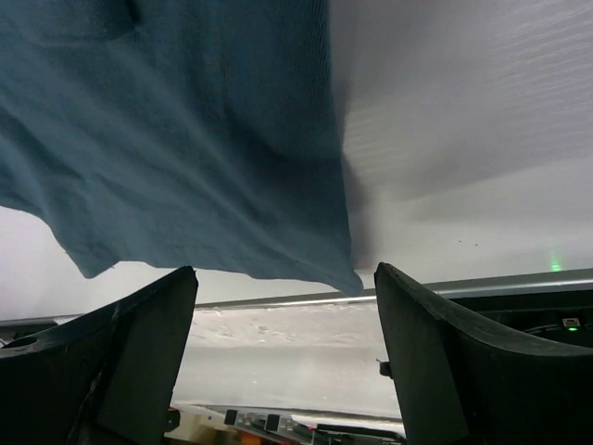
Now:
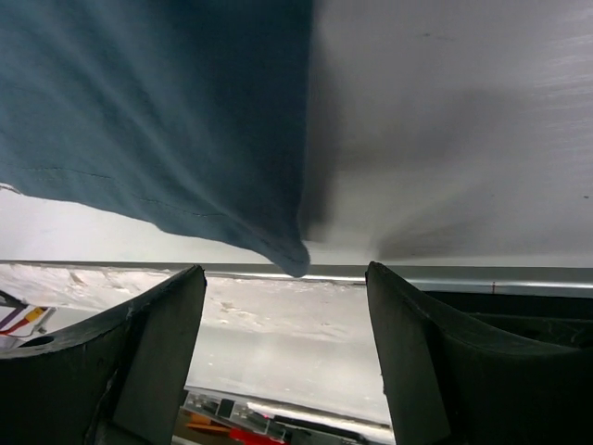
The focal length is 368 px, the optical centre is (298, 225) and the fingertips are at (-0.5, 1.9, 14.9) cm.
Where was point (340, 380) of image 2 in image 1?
[373, 384]
